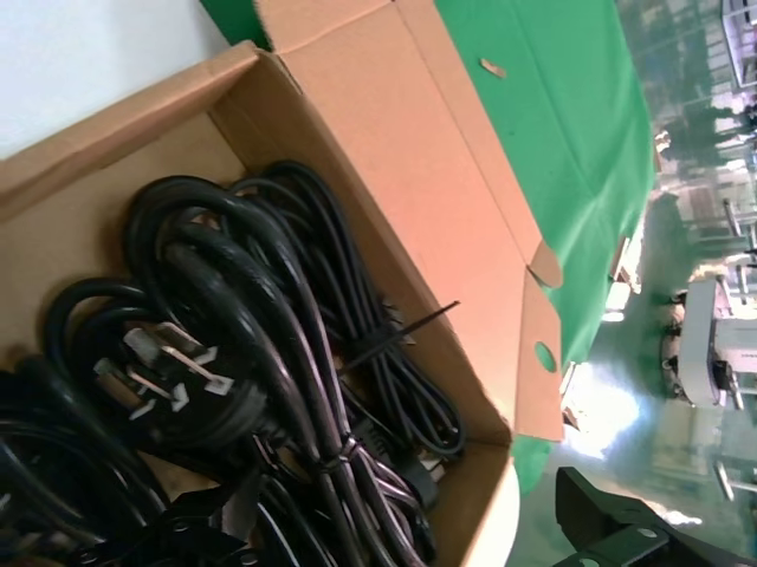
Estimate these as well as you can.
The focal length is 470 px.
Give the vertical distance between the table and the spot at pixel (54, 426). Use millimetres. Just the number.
29
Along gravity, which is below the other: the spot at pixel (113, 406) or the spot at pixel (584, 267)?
spot at pixel (584, 267)
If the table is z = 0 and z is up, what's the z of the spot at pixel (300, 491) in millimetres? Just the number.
28
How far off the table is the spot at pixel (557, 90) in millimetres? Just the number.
0
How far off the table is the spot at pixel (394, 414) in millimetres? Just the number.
34
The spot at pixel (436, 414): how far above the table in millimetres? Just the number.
40
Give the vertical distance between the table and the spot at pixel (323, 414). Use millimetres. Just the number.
73
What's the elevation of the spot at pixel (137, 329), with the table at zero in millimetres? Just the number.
31
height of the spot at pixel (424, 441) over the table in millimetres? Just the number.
40
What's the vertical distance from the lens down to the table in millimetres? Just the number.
200
